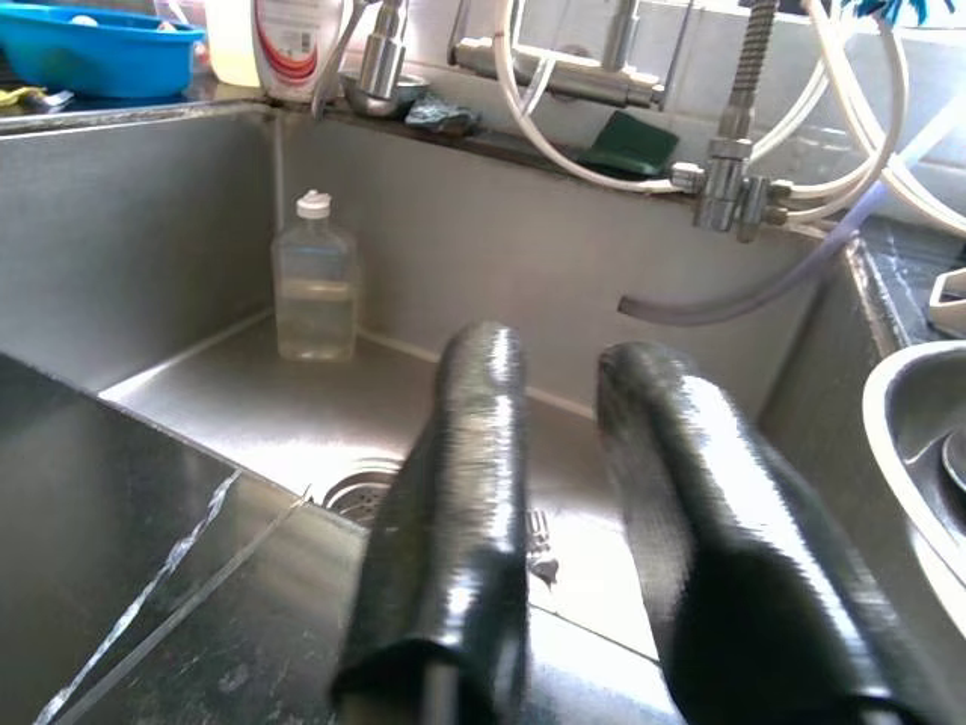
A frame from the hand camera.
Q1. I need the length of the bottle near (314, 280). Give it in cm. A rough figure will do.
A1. 17 cm

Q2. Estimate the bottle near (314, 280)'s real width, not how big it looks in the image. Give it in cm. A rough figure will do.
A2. 8 cm

